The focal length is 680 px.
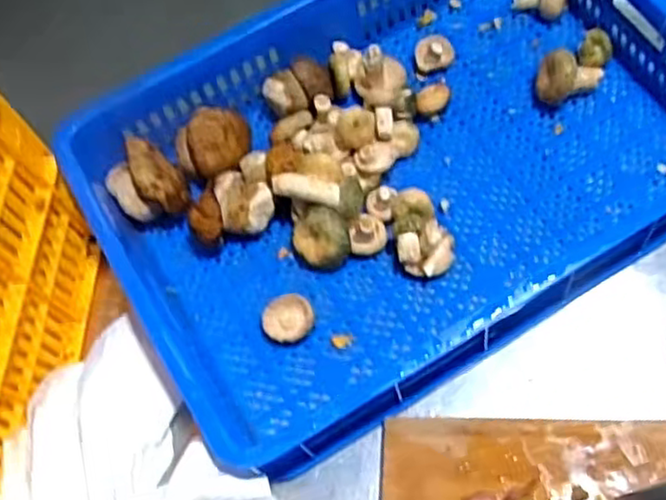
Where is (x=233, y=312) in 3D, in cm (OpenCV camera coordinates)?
(-9.5, 6.7, 70.8)

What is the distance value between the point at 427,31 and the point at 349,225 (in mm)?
298

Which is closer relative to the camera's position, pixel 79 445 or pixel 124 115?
pixel 79 445

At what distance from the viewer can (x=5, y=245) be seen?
644 mm

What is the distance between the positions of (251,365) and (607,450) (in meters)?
0.35

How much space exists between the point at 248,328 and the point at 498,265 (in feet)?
0.85

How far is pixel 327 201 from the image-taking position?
0.69 metres

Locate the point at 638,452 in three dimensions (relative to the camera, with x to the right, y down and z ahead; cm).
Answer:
(27.3, 18.0, 55.6)

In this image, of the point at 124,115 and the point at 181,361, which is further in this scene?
the point at 124,115

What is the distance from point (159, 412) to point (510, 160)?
1.464 feet

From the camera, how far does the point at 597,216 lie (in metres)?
0.69

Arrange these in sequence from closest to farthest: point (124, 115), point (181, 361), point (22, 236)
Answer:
point (181, 361) < point (22, 236) < point (124, 115)

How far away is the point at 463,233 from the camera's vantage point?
0.71m

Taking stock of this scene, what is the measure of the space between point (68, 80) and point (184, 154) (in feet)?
1.92

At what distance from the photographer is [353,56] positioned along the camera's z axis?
79.5 cm

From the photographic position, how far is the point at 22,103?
48.53 inches

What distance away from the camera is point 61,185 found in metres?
0.72

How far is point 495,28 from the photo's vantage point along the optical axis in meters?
0.82

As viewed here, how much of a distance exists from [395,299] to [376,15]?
0.34m

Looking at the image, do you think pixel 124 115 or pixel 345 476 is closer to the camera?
pixel 345 476

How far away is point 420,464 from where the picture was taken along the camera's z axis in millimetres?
582

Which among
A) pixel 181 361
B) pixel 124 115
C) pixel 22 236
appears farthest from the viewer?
pixel 124 115

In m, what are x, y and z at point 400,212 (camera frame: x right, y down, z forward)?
(0.072, -0.035, 0.699)
